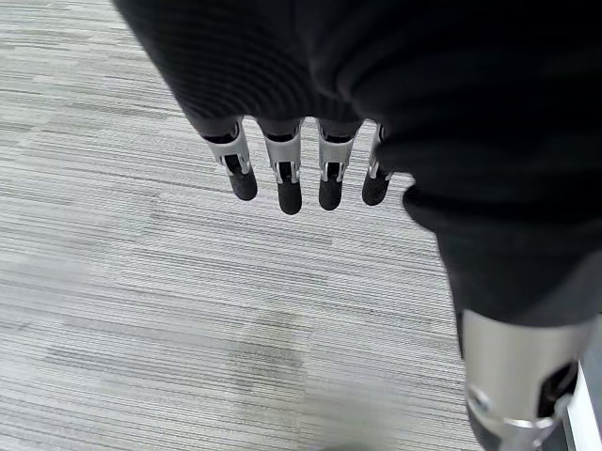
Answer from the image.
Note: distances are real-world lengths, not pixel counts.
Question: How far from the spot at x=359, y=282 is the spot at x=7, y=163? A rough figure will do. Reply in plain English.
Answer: The spot at x=7, y=163 and the spot at x=359, y=282 are 1039 millimeters apart.

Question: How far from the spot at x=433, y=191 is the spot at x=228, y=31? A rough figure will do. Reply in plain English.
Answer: The spot at x=228, y=31 and the spot at x=433, y=191 are 54 millimeters apart.

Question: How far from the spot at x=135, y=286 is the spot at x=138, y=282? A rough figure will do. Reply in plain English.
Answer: The spot at x=138, y=282 and the spot at x=135, y=286 are 10 millimeters apart.

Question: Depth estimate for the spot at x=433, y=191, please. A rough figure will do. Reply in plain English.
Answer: In camera coordinates, the spot at x=433, y=191 has a depth of 64 millimeters.

